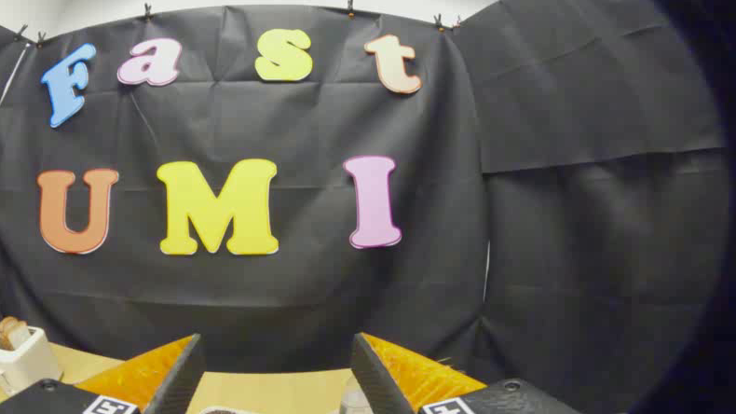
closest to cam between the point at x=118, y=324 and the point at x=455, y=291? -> point at x=118, y=324
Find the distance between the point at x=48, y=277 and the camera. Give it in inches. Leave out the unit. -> 19
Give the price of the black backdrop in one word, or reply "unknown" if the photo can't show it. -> Unknown
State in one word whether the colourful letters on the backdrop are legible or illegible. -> Legible
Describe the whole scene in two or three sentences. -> A black fabric backdrop hangs behind a light wood-coloured surface, with colourful letters spelling "Fast UMI" across it. Two dark gripper fingers with orange parts reach in from the bottom edge. A white container holding something brownish is partly visible at the lower left.
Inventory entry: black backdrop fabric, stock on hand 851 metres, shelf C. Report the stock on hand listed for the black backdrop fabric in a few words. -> 851 metres
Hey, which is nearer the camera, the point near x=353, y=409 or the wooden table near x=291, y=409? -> point near x=353, y=409
